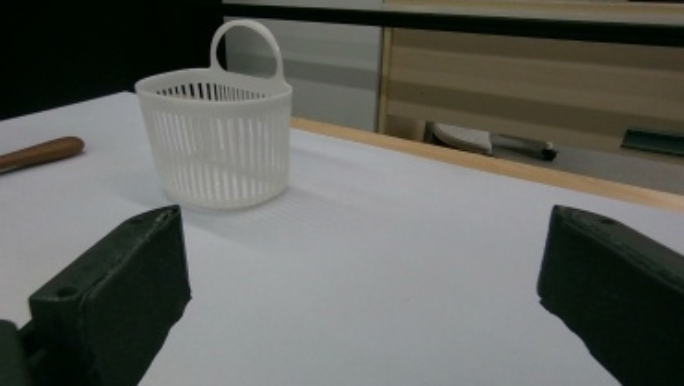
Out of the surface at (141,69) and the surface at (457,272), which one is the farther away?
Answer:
the surface at (141,69)
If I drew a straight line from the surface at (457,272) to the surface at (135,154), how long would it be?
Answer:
about 0.36 m
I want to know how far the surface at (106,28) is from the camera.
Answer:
about 1.32 m
